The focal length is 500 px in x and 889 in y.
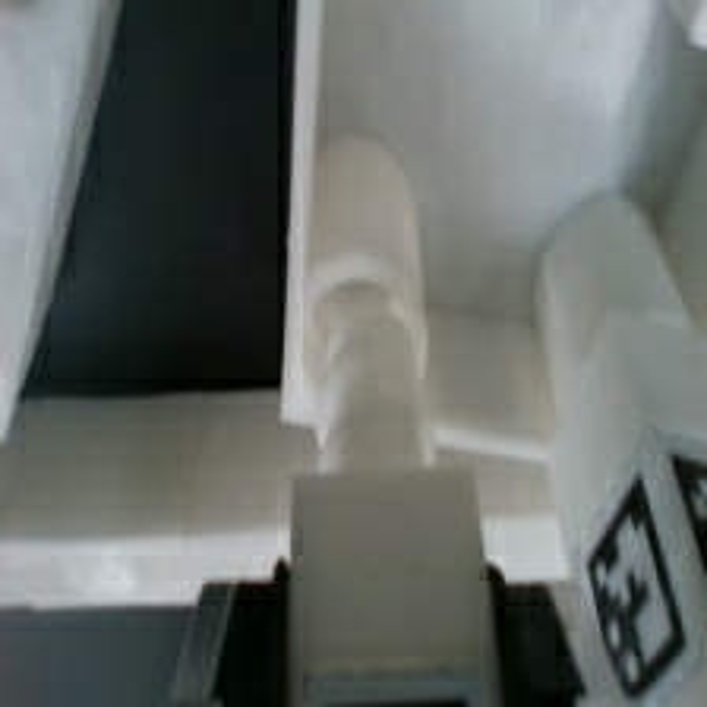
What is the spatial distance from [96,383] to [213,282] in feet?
0.156

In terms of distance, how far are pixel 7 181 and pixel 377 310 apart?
7.3 centimetres

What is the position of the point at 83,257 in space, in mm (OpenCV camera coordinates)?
(-77, -14, 139)

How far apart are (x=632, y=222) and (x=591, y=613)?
57 millimetres

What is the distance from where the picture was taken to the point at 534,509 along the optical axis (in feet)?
0.482

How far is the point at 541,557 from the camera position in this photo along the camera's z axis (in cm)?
15.3

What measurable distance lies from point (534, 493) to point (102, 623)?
184 millimetres

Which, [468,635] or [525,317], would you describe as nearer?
[468,635]

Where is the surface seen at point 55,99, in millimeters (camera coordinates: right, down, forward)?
(-54, -25, 90)

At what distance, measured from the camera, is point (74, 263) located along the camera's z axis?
140mm

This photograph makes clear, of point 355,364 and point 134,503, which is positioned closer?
point 355,364

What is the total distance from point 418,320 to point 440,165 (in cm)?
3.7

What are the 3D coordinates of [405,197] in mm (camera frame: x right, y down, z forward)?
(12, -21, 123)

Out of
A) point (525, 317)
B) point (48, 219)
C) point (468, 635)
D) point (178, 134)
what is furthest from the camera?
point (525, 317)

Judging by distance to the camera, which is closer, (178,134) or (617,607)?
(617,607)

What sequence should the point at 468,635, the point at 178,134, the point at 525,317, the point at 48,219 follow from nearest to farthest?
1. the point at 468,635
2. the point at 48,219
3. the point at 178,134
4. the point at 525,317

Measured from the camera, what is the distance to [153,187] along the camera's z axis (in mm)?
131

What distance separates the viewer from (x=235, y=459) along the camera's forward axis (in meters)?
0.154

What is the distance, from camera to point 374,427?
0.081 m

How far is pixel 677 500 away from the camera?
3.66 inches

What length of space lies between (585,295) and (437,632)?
0.078 m

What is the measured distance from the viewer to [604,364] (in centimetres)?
11.3

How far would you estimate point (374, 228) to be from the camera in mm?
110
